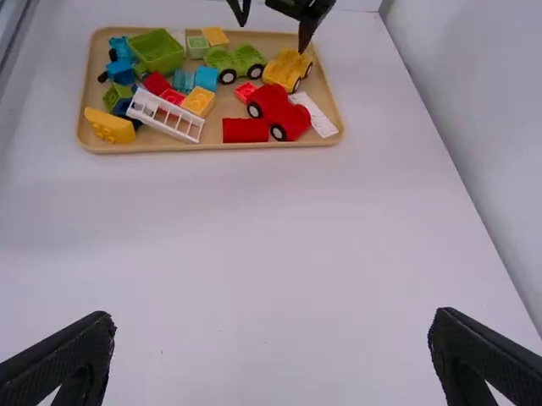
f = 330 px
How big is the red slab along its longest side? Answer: 2.5 inches
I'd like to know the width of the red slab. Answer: 1.4 inches
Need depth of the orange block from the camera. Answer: 18.6 inches
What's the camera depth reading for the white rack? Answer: 18.0 inches
